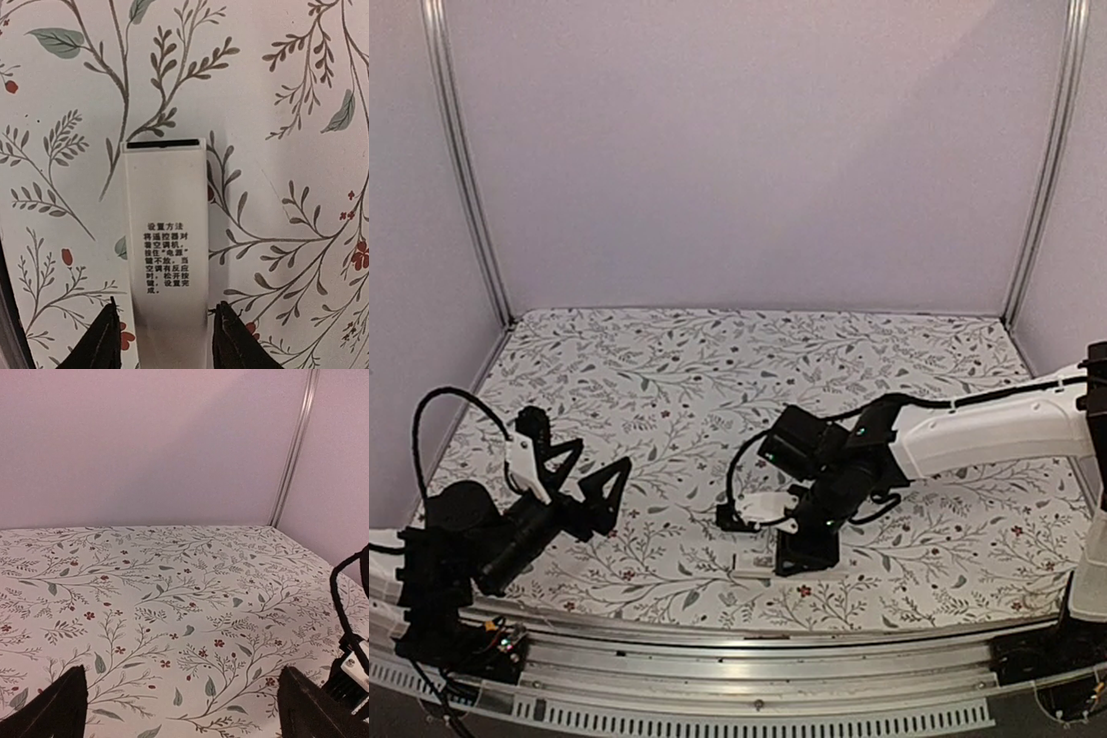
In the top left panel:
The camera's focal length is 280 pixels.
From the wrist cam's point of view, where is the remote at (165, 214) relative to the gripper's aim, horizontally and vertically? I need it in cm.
0.0 centimeters left, 3.6 centimeters up
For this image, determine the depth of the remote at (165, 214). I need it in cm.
9.1 centimeters
